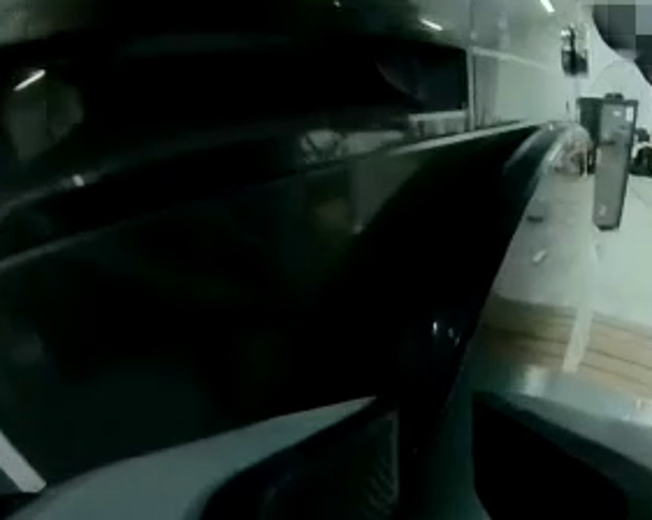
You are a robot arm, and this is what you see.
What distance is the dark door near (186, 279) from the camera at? 10.1 cm from the camera.
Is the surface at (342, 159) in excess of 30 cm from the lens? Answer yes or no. No.
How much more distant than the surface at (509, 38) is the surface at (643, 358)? My estimate is 74.0 cm.
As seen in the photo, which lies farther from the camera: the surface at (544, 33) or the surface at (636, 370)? I think the surface at (636, 370).
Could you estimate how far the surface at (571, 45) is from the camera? Close to 26.6 cm.
